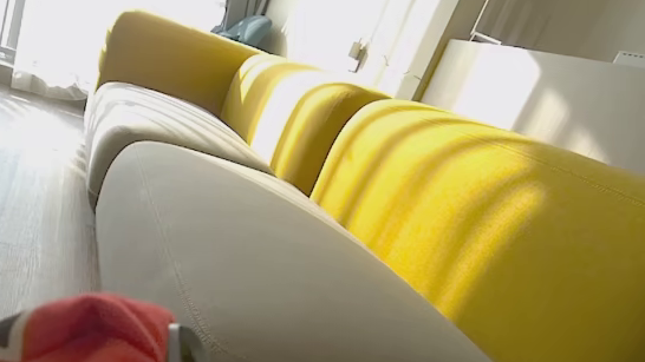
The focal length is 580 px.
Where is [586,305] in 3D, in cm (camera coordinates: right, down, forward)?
(37.0, 18.7, 97.2)

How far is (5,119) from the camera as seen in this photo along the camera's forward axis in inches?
106.90

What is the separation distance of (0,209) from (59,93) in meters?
2.26

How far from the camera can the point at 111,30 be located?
9.260ft

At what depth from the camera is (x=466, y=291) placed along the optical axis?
45.45 inches

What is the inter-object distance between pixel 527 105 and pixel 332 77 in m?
0.67

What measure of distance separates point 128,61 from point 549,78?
6.218 feet

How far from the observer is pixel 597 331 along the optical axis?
944 mm

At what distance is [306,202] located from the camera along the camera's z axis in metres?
1.55

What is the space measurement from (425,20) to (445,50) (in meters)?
0.19

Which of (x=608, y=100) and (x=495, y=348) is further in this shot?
(x=608, y=100)

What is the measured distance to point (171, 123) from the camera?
1916mm

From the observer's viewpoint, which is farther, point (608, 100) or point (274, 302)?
point (608, 100)

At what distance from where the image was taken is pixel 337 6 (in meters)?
3.10

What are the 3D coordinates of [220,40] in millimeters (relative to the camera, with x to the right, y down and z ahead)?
(-495, -683, 2945)

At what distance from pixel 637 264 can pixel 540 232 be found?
0.16m

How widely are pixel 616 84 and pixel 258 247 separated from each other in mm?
982

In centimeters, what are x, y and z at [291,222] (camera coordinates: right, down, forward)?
(-6.2, 8.5, 121.8)

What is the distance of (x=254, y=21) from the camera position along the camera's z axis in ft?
11.95

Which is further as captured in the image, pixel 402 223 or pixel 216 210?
pixel 402 223

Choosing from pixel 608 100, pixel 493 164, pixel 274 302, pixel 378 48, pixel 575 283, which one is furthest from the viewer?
pixel 378 48

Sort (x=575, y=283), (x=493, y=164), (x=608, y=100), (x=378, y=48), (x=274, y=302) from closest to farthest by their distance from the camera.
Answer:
(x=274, y=302)
(x=575, y=283)
(x=493, y=164)
(x=608, y=100)
(x=378, y=48)

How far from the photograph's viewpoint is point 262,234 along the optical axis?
41.90 inches
